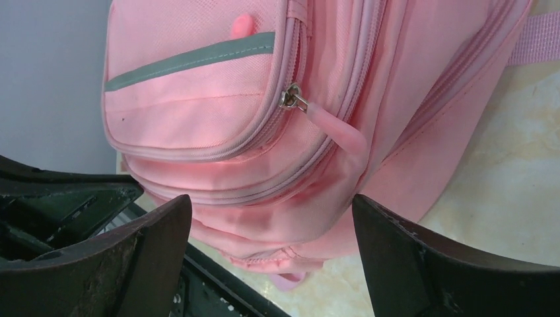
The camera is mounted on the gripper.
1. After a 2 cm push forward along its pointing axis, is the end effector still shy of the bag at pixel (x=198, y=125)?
Yes
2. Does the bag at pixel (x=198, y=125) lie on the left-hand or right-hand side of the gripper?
left
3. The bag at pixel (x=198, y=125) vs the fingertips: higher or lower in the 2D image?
Higher
